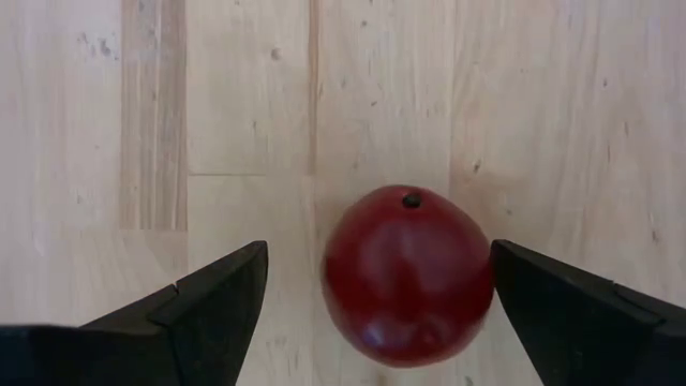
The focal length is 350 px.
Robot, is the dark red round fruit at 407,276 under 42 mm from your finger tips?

yes

